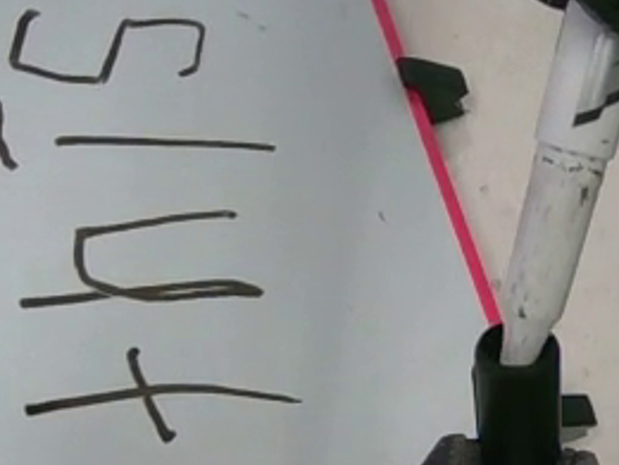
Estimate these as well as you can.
Between the black marker cap at (517, 423) and the surface at (415, 182), the one that lies farther from the camera is the surface at (415, 182).
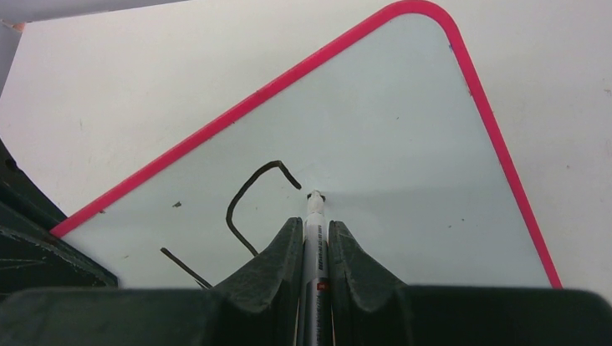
Between the surface at (48, 286) and the surface at (112, 79), the one that lies farther from the camera is the surface at (112, 79).
